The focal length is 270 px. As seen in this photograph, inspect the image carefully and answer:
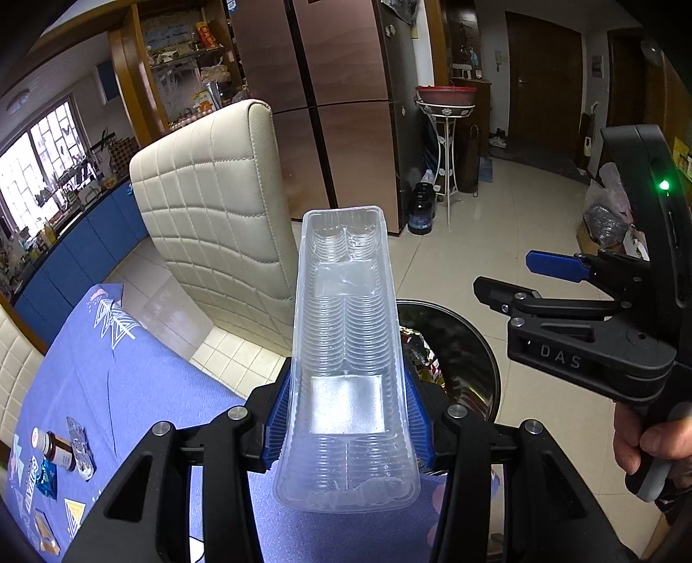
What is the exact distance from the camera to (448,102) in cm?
100.4

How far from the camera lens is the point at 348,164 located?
130.2cm

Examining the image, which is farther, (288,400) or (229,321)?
(229,321)

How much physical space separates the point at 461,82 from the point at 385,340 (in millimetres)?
2844

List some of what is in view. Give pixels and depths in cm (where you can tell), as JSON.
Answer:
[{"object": "table", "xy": [108, 381]}, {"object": "cream chair", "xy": [216, 208], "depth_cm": 30.2}, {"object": "clear plastic tray", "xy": [346, 347]}]

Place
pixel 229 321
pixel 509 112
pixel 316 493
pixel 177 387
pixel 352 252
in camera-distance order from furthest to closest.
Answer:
1. pixel 509 112
2. pixel 229 321
3. pixel 177 387
4. pixel 352 252
5. pixel 316 493

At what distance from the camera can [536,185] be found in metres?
1.87

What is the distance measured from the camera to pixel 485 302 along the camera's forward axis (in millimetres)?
156

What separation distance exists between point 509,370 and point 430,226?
942 millimetres

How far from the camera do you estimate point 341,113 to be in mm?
1079

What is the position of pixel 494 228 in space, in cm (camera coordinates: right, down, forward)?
(95.4, -42.7, 148.5)

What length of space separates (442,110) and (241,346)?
1.38 m

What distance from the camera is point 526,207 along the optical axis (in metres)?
1.62

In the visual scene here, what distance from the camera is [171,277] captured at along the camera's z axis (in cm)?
173.6

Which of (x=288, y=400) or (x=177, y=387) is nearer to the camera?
(x=288, y=400)

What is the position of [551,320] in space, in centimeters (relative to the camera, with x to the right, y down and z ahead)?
(9.0, 1.2, 9.1)

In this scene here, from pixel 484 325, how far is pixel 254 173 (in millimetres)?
1104

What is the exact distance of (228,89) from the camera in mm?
1386
